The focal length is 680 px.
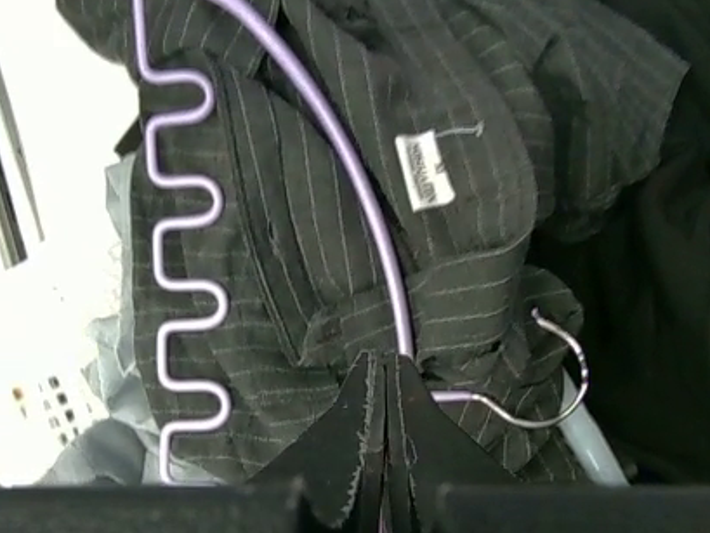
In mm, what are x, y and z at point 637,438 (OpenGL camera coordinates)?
(126, -76, -293)

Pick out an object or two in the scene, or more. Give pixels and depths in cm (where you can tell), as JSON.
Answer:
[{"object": "metal hook", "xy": [584, 375], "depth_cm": 30.8}, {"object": "thin purple hanger", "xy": [384, 238]}, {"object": "charcoal pinstripe shirt", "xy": [301, 183], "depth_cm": 30.9}]

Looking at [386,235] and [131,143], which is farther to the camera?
[131,143]

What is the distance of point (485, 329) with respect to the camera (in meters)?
0.258

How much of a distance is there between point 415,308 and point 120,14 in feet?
0.715

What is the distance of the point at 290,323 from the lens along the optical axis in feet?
1.015

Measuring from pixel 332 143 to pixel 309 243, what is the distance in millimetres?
47

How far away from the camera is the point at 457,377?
11.21 inches

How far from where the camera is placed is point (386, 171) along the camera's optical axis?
0.973ft

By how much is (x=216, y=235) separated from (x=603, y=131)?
0.209 metres

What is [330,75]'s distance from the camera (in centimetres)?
31.2

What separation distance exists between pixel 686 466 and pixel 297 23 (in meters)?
0.253

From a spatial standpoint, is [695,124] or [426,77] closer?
[426,77]

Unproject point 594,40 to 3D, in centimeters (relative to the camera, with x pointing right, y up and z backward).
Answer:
(12.9, 12.1, -35.9)

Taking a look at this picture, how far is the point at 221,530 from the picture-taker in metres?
0.040

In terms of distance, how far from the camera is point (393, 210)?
0.305 meters

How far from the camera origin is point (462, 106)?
303 mm

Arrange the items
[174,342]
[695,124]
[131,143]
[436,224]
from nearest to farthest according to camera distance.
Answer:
[436,224], [174,342], [695,124], [131,143]
